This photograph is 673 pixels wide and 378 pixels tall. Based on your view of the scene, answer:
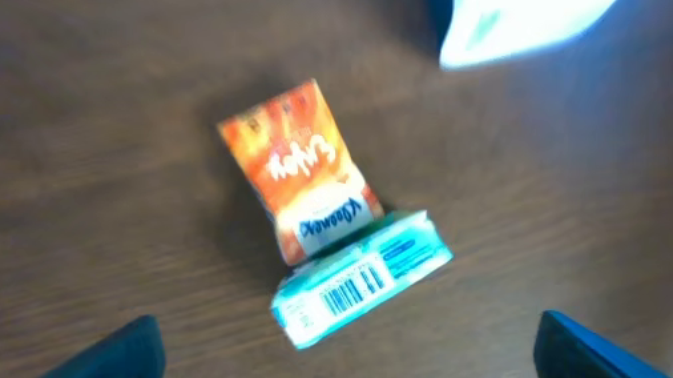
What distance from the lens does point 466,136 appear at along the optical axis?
24.1 cm

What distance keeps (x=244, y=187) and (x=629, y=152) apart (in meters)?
0.221

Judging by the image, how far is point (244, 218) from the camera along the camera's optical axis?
0.770ft

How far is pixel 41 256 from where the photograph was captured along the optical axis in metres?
0.231

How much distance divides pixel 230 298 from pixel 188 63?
5.15 inches

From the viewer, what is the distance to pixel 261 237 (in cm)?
23.4

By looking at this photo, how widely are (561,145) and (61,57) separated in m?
0.284

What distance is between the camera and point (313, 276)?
0.597ft

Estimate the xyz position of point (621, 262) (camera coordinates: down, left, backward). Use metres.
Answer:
(0.042, -0.161, -0.236)

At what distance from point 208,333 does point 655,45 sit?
0.304 meters

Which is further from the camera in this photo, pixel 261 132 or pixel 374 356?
pixel 374 356

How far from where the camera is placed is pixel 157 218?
23.4 cm

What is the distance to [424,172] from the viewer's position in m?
0.239

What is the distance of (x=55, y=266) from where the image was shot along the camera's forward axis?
0.231m

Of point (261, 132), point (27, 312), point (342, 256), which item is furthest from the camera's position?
point (27, 312)

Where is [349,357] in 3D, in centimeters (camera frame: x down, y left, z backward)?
(8.9, -0.7, -22.9)

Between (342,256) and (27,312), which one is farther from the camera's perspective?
(27,312)

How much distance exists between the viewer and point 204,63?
0.241 m

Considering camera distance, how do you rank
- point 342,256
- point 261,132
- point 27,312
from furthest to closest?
1. point 27,312
2. point 261,132
3. point 342,256

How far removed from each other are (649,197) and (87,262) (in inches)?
12.34

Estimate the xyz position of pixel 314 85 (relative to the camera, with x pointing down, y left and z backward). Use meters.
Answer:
(-0.051, 0.011, -0.213)

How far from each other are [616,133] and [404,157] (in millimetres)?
125
